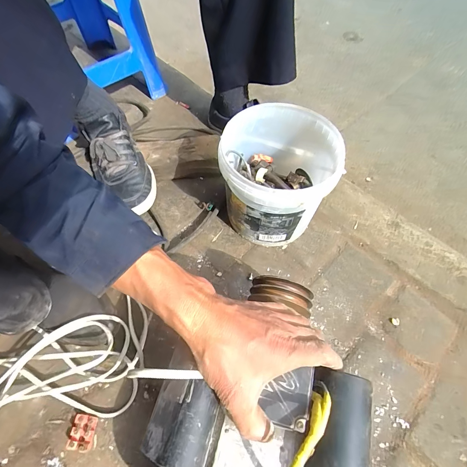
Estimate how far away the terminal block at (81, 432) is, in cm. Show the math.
Edges: (86, 414), (79, 452)
Actual size ≈ 5.7 cm
Size in the image = √((86 - 79)² + (452 - 414)²) = 39 px
Focal length ≈ 290 px
Depth = focal length · actual size / size in the image = 290 · 5.7 / 39 = 42.4 cm
